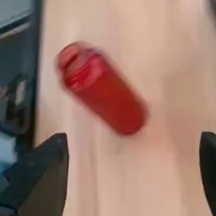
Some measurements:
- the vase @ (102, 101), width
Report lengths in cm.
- A gripper closing on the vase @ (102, 101) needs an opening of about 4.7 centimeters.
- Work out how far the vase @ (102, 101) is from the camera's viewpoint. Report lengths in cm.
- The camera is separated from the vase @ (102, 101) by 31.6 centimeters.
